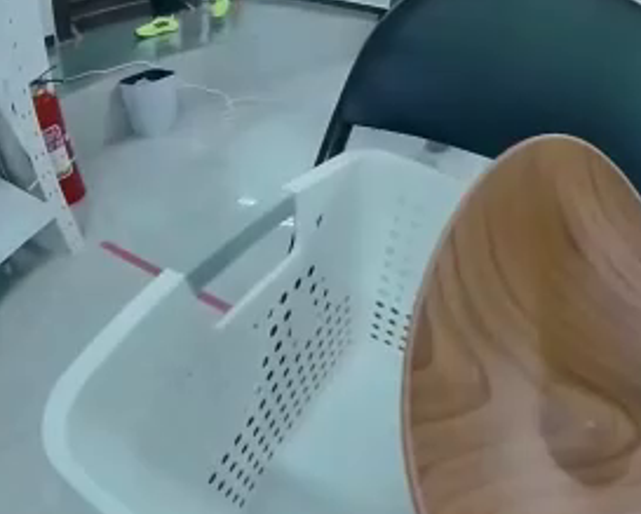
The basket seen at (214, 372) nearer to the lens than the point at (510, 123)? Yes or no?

yes

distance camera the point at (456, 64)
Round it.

28 centimeters

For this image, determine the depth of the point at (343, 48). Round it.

312 centimeters

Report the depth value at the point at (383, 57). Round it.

30 centimeters

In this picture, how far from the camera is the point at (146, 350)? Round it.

15 centimeters

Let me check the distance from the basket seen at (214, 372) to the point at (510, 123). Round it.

28 centimeters

